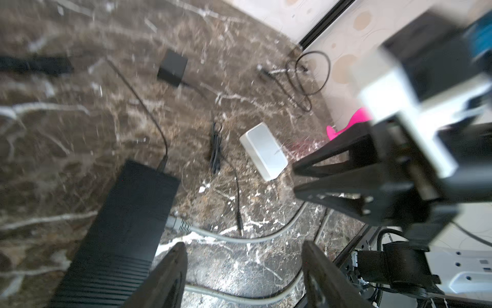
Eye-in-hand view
Check whether the end effector's approach axis comes within 2 cm of the white box near (258, 141). Yes or no? Answer: No
Compute the up-down displacement of the marble near (75, 124) from the gripper's pointing axis in the gripper's frame. Answer: 2.6 cm up
tcp to the white box near (258, 141) along the approach axis, how far Answer: ~25.9 cm
Relative to where the hand is now, is the marble near (75, 124) left or right? Answer: Left
How big is the sideways gap from the hand to the black power lead near (161, 167), and which way? Answer: 10.6 cm left
